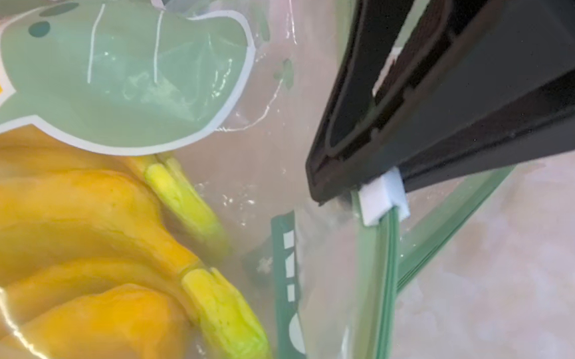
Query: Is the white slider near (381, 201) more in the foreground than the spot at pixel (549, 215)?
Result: Yes.
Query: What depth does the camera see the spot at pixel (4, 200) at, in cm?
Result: In this image, the depth of the spot at pixel (4, 200) is roughly 15.8 centimetres.
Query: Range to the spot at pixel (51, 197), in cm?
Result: Looking through the camera, the spot at pixel (51, 197) is about 15.7 centimetres away.
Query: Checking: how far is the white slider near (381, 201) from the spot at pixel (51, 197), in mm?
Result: From the white slider near (381, 201) to the spot at pixel (51, 197) it is 112 millimetres.
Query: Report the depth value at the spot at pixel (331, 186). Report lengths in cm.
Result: From the lens, the spot at pixel (331, 186) is about 11.6 centimetres away.
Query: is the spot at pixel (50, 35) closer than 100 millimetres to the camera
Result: No.
